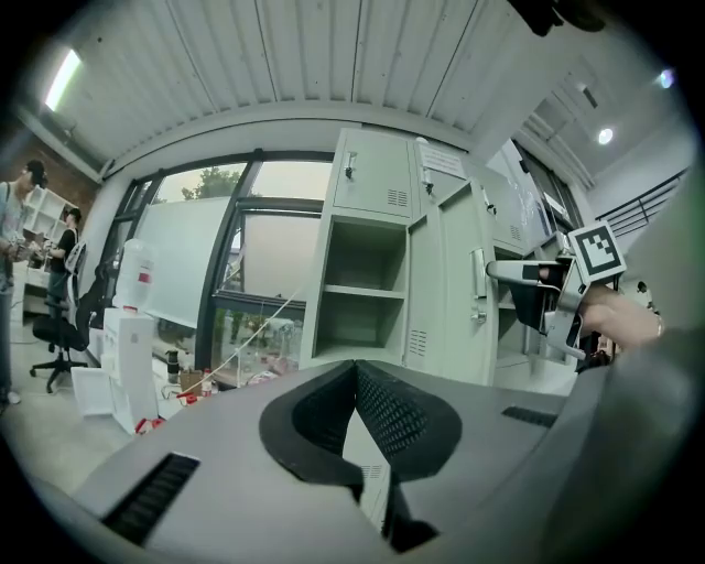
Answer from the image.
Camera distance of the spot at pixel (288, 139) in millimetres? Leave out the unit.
1358
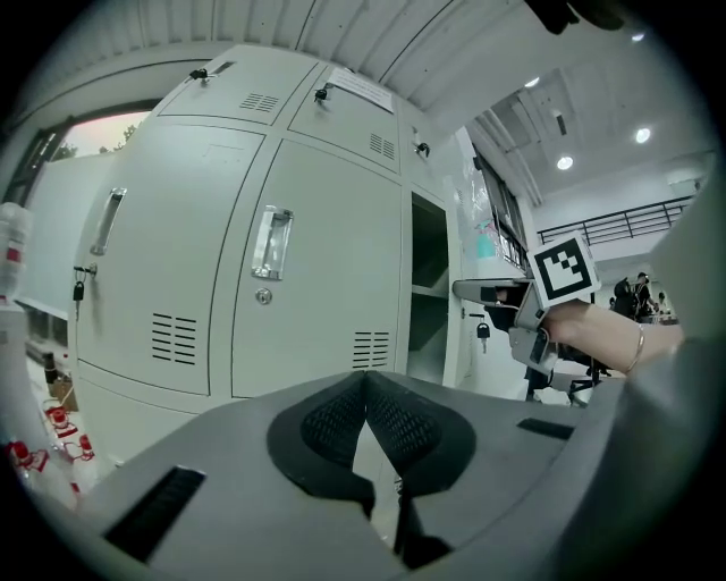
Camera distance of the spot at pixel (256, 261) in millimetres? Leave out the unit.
215
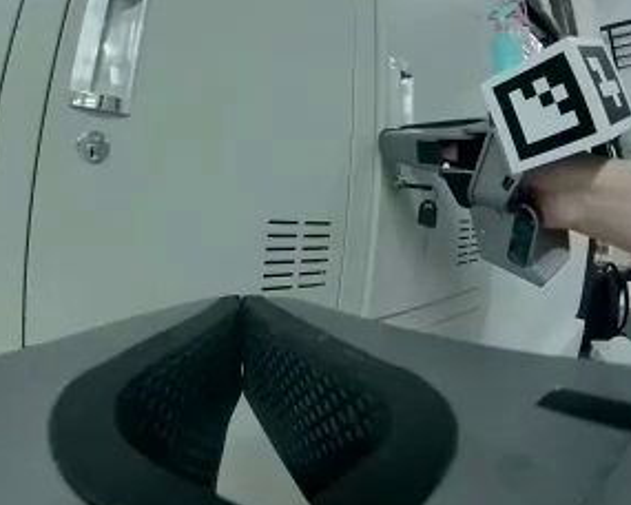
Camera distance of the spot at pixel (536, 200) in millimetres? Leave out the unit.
238
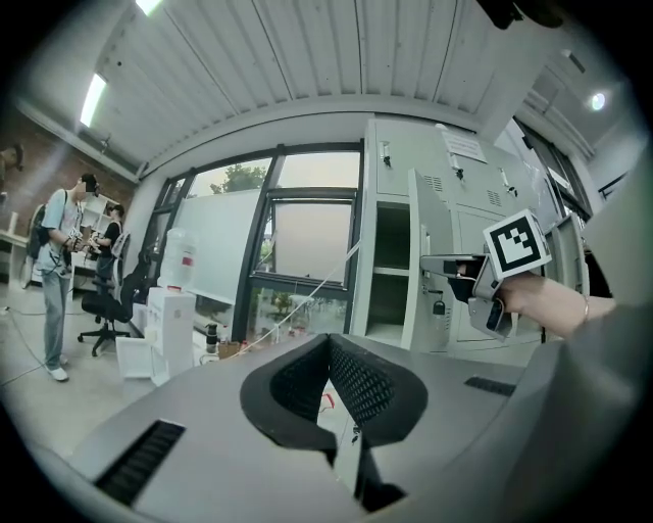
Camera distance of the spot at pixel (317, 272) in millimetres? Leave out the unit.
1357
